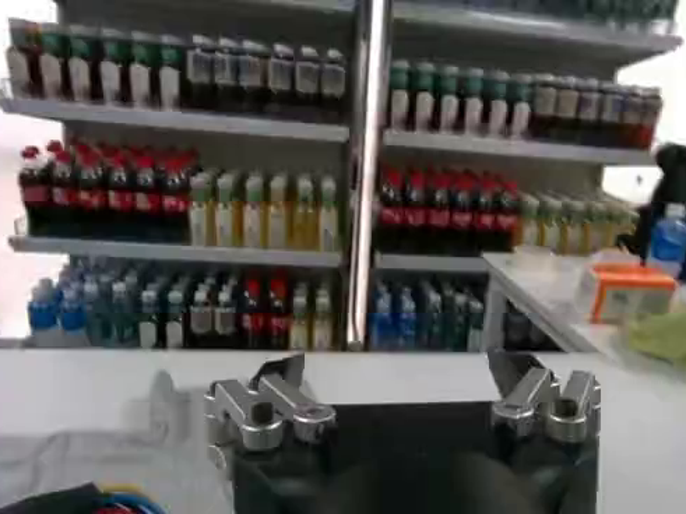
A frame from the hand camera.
front-most of point column 559, row 335, point column 667, row 76	point column 559, row 335
line length point column 245, row 111 to point column 134, row 84	0.29 m
point column 185, row 97 z-depth	1.33 m
